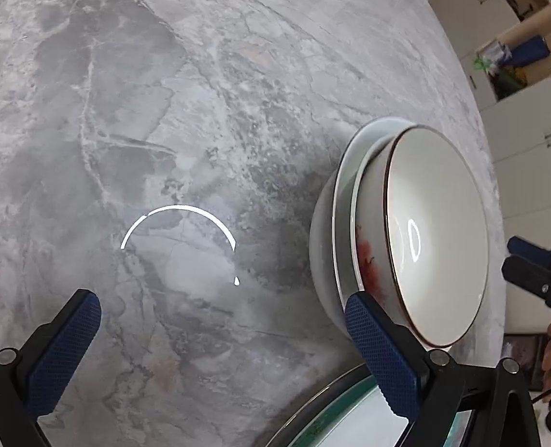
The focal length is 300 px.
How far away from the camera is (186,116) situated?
0.170 m

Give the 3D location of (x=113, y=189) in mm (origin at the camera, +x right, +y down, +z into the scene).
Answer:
(-86, -18, 143)

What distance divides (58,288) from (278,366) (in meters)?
0.136

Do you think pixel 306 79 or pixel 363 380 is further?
pixel 306 79

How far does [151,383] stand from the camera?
13.7 centimetres

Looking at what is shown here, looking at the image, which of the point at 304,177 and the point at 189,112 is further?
the point at 304,177

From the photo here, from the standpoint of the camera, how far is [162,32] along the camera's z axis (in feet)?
0.561

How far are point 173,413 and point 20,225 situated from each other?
136 mm

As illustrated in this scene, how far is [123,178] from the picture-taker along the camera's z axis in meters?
0.147

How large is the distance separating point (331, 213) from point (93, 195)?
12.2cm

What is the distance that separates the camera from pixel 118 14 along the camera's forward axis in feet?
0.513

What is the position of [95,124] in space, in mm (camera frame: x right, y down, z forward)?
(-101, -57, 142)

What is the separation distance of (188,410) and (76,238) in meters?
0.116

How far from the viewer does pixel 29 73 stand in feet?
0.403

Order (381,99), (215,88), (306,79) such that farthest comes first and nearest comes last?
(381,99)
(306,79)
(215,88)

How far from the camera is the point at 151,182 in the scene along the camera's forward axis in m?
0.154

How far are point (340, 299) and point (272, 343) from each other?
0.217 ft

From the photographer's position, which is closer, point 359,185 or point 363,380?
point 359,185

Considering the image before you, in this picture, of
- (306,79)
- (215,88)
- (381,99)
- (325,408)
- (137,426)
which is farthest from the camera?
(381,99)

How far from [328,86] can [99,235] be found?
0.208 m

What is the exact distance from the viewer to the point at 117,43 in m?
0.154

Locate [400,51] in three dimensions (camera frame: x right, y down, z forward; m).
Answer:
(0.173, -0.216, 0.318)

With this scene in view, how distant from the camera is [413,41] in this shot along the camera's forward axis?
13.75 inches
